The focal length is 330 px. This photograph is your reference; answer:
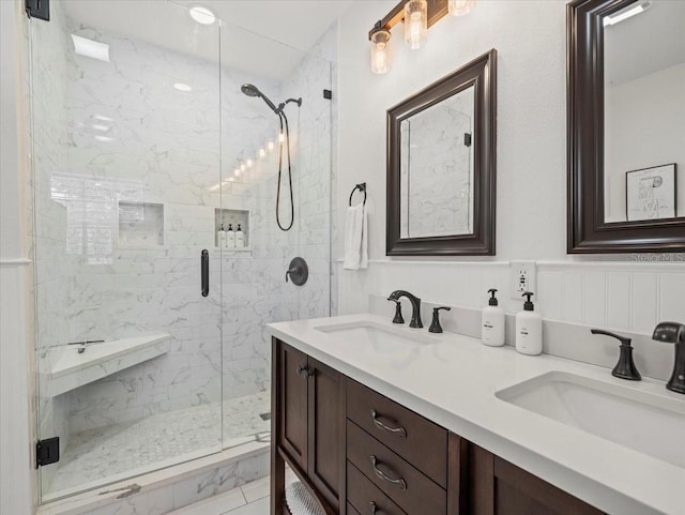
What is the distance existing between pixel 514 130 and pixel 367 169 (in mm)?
843

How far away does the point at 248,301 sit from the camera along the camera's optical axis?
2.60 metres

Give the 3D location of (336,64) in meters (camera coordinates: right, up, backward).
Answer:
(-0.04, 1.24, -2.14)

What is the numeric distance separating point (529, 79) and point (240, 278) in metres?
2.18

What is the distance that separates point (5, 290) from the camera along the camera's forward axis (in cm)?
128

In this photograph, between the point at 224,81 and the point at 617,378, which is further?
the point at 224,81

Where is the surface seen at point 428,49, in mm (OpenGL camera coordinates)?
(377, 909, -1457)

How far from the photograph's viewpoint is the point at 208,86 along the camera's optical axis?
2.45m

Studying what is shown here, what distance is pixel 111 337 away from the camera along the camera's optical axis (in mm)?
2160

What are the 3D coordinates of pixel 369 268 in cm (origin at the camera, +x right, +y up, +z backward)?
(15, -6, -181)

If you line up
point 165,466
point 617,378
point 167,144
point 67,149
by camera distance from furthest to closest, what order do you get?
point 167,144
point 67,149
point 165,466
point 617,378

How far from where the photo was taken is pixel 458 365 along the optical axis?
88cm

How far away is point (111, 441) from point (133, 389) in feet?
1.10

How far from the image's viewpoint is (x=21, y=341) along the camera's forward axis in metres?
1.32

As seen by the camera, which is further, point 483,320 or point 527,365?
point 483,320

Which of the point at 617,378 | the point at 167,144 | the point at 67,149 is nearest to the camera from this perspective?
the point at 617,378

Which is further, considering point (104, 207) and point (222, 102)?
point (222, 102)

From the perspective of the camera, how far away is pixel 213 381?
8.04ft

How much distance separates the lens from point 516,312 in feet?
3.60

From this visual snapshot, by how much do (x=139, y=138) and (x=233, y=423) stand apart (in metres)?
2.00

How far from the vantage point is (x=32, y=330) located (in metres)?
1.40

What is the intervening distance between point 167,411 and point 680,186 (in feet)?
9.16

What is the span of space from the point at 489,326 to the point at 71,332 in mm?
2301
